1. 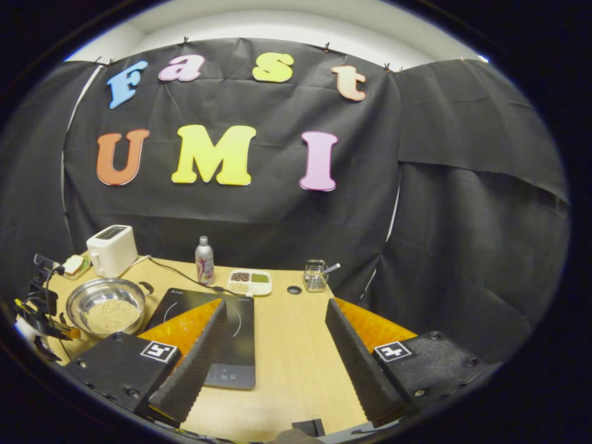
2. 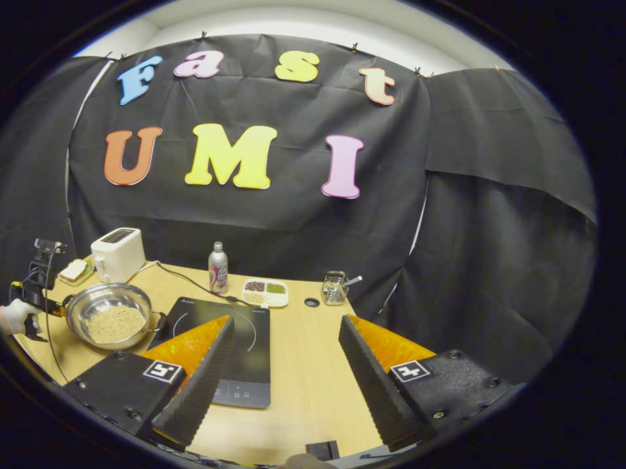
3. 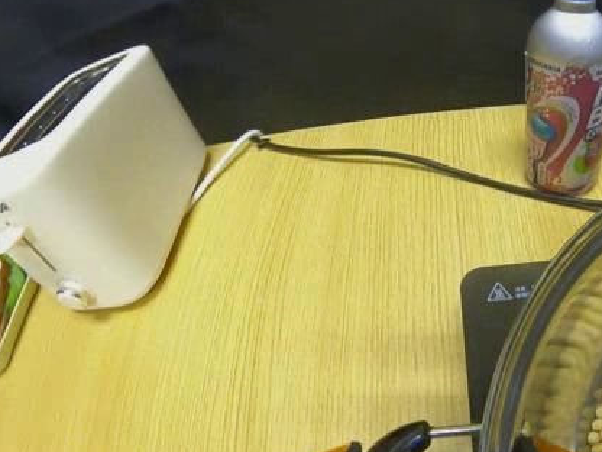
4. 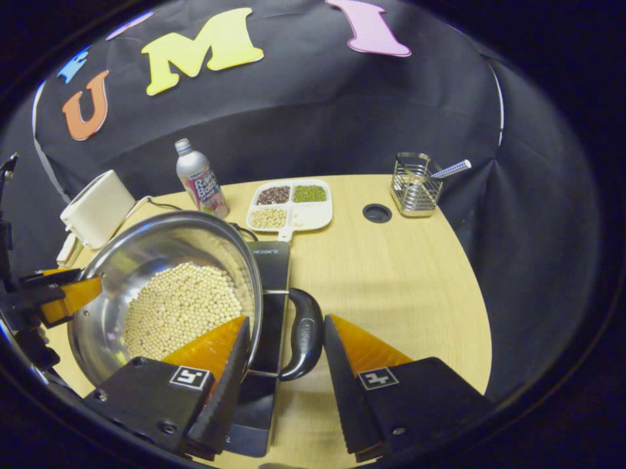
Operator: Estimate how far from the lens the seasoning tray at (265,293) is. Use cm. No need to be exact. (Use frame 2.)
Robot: 68 centimetres
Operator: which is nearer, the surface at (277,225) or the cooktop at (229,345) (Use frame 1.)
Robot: the cooktop at (229,345)
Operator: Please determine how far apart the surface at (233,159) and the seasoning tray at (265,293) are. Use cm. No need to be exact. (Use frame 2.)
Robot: 60 centimetres
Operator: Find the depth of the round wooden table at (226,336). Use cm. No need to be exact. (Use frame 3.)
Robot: 32 centimetres
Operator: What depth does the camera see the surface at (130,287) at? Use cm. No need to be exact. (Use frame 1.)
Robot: 39 centimetres
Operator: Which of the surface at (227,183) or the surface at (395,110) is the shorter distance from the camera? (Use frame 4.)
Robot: the surface at (395,110)
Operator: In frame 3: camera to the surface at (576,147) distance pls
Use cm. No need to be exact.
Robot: 26 centimetres
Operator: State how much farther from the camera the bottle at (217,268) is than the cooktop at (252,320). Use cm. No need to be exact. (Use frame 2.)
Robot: 11 centimetres
